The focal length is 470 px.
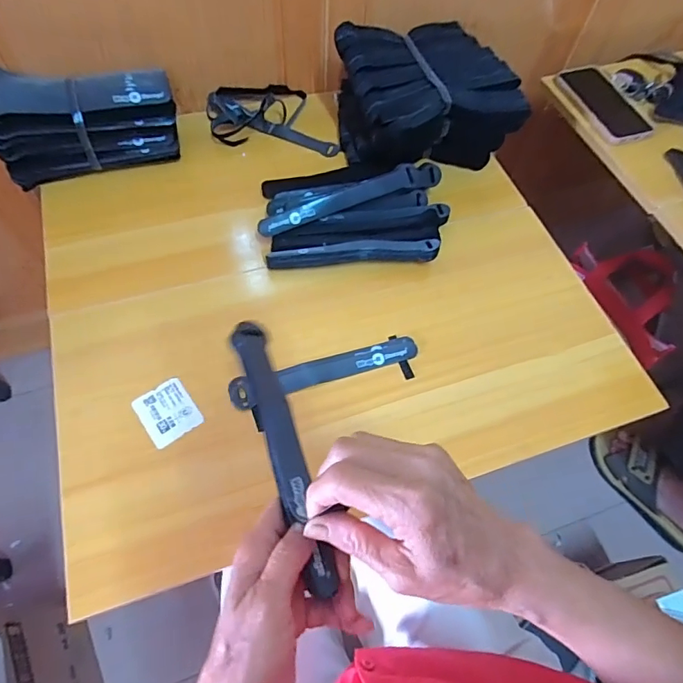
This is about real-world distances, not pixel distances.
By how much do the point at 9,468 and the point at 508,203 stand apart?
3.413ft

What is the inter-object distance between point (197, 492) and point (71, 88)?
0.48 m

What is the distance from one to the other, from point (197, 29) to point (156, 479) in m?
0.56

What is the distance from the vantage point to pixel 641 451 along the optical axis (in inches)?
37.30

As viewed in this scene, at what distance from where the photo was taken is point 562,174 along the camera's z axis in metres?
1.05

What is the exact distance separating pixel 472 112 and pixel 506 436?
1.303 feet

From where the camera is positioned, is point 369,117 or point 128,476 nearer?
point 128,476

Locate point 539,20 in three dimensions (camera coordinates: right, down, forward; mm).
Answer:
(336, -543, 794)

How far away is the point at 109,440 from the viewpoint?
0.44 metres

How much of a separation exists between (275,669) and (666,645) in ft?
0.73

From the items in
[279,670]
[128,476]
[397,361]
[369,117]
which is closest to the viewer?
[279,670]

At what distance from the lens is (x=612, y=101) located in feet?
2.43

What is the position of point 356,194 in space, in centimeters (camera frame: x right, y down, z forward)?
(1.8, -17.6, 56.4)

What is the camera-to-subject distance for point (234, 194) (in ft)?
2.09

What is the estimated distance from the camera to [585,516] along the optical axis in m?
0.93

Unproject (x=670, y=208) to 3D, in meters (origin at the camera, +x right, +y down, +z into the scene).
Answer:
(0.456, -0.184, 0.649)

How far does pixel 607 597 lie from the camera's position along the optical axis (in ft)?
0.89

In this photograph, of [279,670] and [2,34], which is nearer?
[279,670]

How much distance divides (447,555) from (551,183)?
1067 millimetres

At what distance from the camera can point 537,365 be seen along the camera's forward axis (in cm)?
51.8

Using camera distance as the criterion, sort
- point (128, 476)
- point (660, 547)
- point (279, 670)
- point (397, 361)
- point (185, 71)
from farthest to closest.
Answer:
point (660, 547) > point (185, 71) > point (397, 361) > point (128, 476) > point (279, 670)

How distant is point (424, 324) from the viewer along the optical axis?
0.54 meters

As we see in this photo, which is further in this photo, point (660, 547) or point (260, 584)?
point (660, 547)
